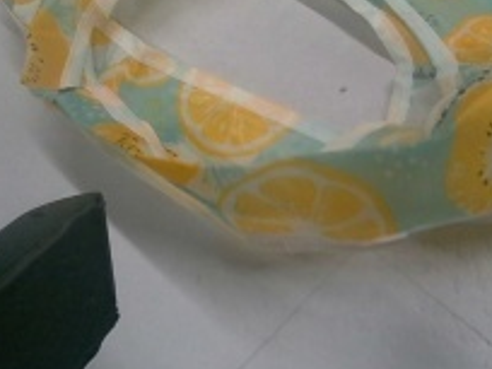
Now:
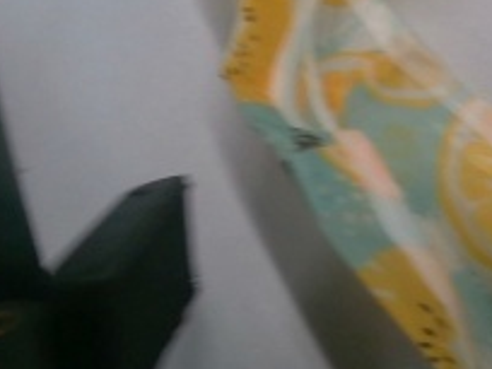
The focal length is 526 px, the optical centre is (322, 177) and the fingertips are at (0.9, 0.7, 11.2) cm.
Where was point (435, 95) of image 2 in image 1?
[168, 73]
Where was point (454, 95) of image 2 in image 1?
[178, 69]
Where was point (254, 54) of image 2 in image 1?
[42, 70]
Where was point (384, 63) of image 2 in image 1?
[134, 64]
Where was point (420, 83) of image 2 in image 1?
[158, 69]
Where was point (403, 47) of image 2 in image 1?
[142, 50]
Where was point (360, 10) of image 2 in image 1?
[116, 40]
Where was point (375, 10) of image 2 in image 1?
[124, 37]
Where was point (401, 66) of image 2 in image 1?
[143, 62]
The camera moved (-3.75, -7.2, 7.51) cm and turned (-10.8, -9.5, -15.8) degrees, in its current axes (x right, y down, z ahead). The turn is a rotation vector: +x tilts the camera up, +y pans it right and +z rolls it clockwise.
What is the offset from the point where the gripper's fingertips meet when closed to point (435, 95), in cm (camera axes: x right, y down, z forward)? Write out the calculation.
Match in image 1: (168, 73)
Lens distortion: small
Without the rotation = (168, 73) rotated by (10.8, 9.5, 15.8) degrees = (300, -58)
Parallax in y = -58 - 95 = -153 px
Pixels from centre = -58 - 177 = -235 px
Depth = (focal length * move down - pixels from centre * move ahead) / parallax = (526 * (-7.2) - (-235) * 7.51) / (-153) = (-3787.2 - (-1764.85)) / (-153) = -2022.35 / (-153) = 13.2 cm
Right of the camera = (x - centre x) * depth / focal length = (435 - 322) * 13.2 / 526 = 2.8 cm
Down from the camera = (y - centre y) * depth / focal length = (95 - 177) * 13.2 / 526 = -2.1 cm
Offset = (right, down, depth) - fingertips = (2.8, -2.1, 13.2) - (0.9, 0.7, 11.2) = (1.9, -2.8, 2.0) cm
Between the fingers? no
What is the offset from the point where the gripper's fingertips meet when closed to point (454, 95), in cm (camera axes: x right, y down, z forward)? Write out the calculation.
Match in image 1: (178, 69)
Lens distortion: small
Without the rotation = (178, 69) rotated by (10.8, 9.5, 15.8) degrees = (311, -60)
Parallax in y = -60 - 95 = -155 px
Pixels from centre = -60 - 177 = -237 px
Depth = (focal length * move down - pixels from centre * move ahead) / parallax = (526 * (-7.2) - (-237) * 7.51) / (-155) = (-3787.2 - (-1779.87)) / (-155) = -2007.33 / (-155) = 13.0 cm
Right of the camera = (x - centre x) * depth / focal length = (454 - 322) * 13.0 / 526 = 3.3 cm
Down from the camera = (y - centre y) * depth / focal length = (95 - 177) * 13.0 / 526 = -2.0 cm
Offset = (right, down, depth) - fingertips = (3.3, -2.0, 13.0) - (0.9, 0.7, 11.2) = (2.4, -2.7, 1.8) cm
Between the fingers? no
